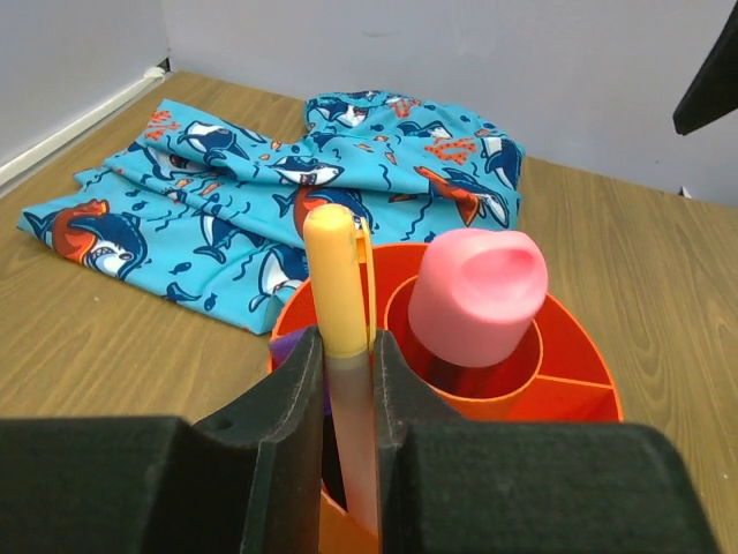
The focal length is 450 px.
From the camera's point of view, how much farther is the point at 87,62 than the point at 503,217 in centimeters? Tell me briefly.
Roughly 9.1cm farther from the camera.
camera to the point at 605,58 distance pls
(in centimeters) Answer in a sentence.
The depth is 48.1cm.
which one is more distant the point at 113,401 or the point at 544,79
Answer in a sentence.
The point at 544,79 is the more distant one.
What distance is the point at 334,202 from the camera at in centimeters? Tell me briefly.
Roughly 34.3cm.
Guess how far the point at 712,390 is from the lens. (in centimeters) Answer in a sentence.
I'd estimate 32.1cm.
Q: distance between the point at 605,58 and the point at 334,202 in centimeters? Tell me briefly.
Approximately 36.0cm.
